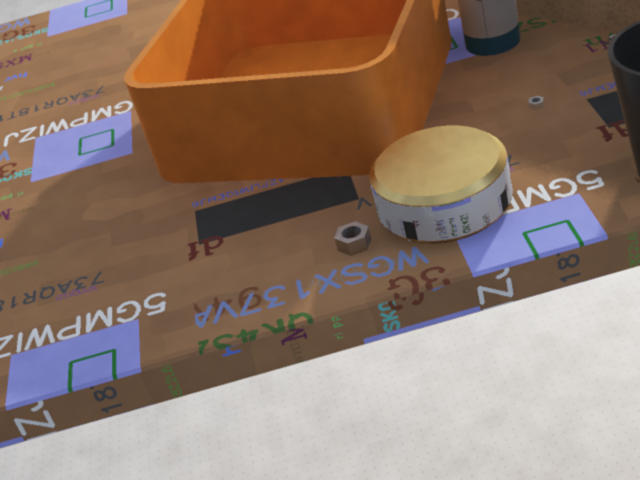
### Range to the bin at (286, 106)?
726 mm

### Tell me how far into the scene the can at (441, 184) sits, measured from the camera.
652 mm

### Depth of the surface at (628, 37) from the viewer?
649 mm

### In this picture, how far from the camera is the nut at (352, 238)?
672 mm

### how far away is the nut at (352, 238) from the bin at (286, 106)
111 mm

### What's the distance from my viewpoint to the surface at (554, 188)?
684 mm

